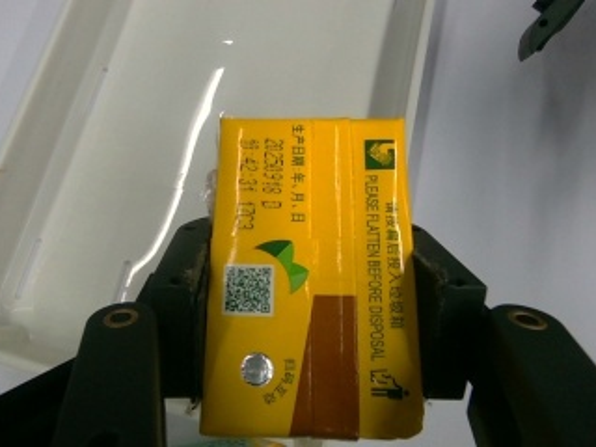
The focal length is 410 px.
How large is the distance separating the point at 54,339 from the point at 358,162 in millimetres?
202

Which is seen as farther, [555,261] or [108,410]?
[555,261]

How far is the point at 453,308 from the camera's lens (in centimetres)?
7.5

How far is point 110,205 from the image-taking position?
22.8 cm

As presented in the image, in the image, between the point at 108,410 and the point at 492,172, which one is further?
the point at 492,172

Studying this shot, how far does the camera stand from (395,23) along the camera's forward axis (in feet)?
0.846

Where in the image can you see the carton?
(313,280)

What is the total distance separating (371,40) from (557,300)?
18.6 centimetres

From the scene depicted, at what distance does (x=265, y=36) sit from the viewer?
26.0 centimetres

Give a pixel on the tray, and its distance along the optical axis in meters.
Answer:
[8,224], 0.208 meters

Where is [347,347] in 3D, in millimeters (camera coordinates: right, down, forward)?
(9, 24, 80)

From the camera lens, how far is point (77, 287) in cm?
21.5

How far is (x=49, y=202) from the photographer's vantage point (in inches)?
8.90

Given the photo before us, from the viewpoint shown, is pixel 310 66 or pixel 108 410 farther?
pixel 310 66

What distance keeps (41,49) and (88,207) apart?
0.120 metres

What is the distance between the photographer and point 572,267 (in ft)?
0.767

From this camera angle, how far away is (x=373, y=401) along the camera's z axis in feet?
0.255

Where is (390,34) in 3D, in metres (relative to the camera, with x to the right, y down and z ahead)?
(0.057, -0.118, 0.258)

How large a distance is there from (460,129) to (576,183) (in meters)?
0.071
